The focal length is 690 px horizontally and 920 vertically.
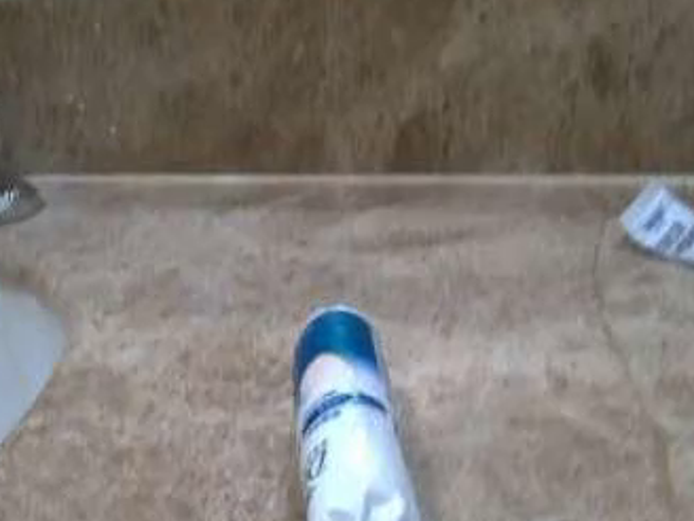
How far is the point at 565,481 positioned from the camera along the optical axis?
0.26 m

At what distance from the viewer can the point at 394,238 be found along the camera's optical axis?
17.36 inches

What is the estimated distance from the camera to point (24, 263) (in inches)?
19.06

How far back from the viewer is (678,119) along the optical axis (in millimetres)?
446

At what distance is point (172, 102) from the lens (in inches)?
21.96

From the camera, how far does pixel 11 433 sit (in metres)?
0.32

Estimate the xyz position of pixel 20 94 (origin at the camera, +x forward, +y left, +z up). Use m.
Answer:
(0.604, 0.286, 0.108)

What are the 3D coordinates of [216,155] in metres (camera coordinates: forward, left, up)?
(0.557, 0.105, 0.062)

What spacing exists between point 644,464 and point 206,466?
0.569 ft

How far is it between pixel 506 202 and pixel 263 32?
0.20 m

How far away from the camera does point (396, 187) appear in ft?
1.65

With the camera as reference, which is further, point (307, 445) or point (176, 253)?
point (176, 253)

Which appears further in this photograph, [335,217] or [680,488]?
[335,217]

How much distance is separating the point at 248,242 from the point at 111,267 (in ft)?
0.30

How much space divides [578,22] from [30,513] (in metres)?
0.38

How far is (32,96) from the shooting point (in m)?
0.60

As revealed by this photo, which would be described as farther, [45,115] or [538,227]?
[45,115]

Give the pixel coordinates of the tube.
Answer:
(348, 443)
